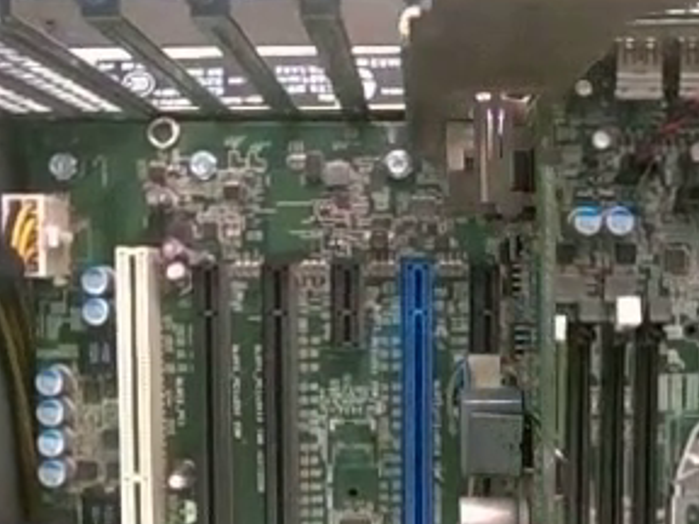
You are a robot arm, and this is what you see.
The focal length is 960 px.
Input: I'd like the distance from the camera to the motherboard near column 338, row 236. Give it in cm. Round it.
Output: 29 cm
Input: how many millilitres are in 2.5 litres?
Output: there are 2500 millilitres in 2.5 litres.
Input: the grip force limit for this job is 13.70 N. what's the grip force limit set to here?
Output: 13.70 N
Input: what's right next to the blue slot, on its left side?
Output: a short black slot is just to the left of the blue one.
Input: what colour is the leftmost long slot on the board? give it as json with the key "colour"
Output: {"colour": "white"}
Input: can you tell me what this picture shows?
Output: it's a close view inside a computer, with a green circuit board carrying several expansion slots, round capacitors and other small parts.
